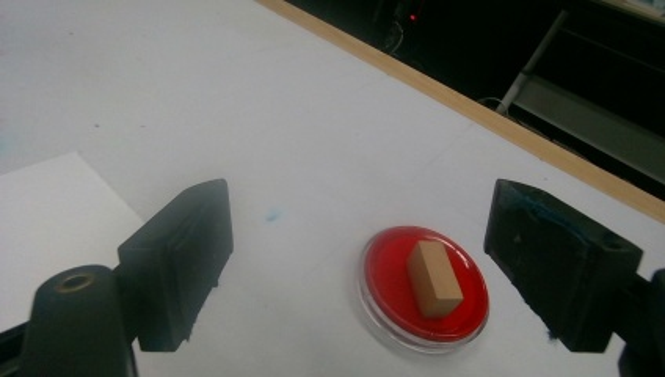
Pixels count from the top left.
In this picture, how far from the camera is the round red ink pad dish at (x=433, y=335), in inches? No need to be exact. 7 in.
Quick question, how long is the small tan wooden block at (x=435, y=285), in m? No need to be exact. I'd put the small tan wooden block at (x=435, y=285) at 0.04 m.
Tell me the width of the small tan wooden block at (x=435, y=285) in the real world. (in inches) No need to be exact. 1 in or so.
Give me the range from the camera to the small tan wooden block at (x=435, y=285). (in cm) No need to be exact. I'd estimate 17 cm.
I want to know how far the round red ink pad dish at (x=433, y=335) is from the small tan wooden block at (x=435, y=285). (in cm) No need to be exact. Roughly 3 cm.
